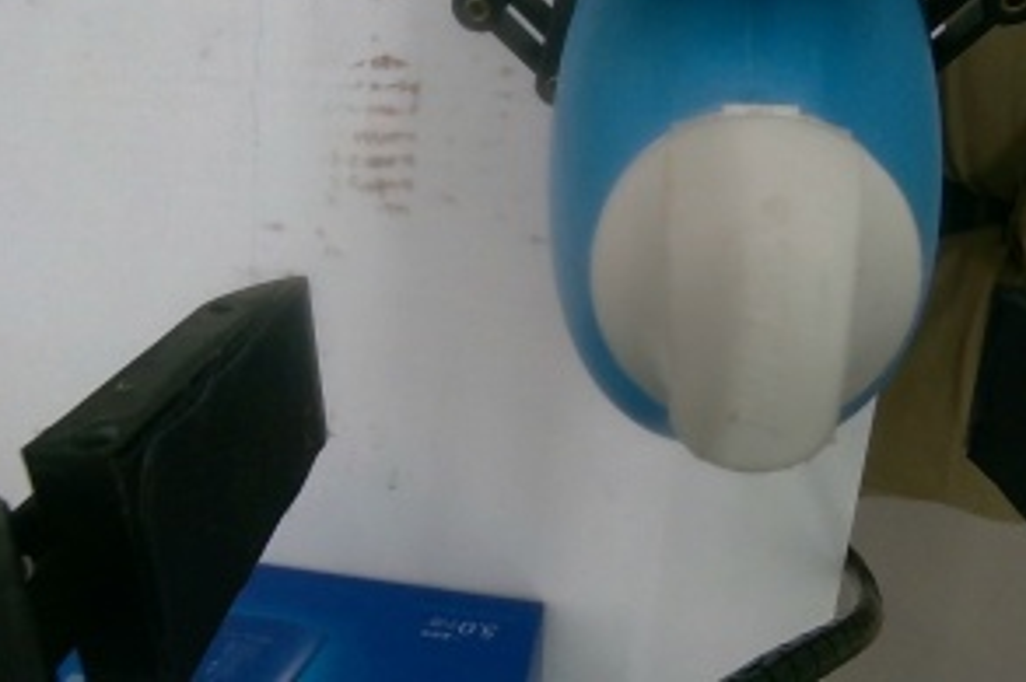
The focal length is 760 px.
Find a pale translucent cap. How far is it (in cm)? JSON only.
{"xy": [754, 243], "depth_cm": 6.4}
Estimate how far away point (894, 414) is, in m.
0.433
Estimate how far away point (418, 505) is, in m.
0.378
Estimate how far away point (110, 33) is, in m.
0.358
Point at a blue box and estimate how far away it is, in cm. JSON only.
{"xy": [323, 627], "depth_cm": 35.3}
